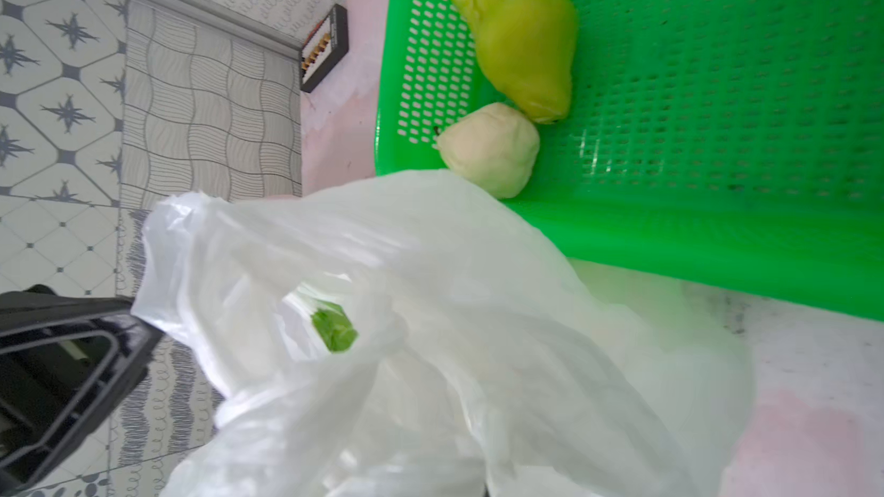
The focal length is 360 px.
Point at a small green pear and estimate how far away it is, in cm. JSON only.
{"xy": [527, 35], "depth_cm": 24.6}
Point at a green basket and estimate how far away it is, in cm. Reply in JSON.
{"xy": [754, 157], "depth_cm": 20.6}
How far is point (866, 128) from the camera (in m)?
0.18
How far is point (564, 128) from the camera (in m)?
0.29
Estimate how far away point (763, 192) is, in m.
0.20
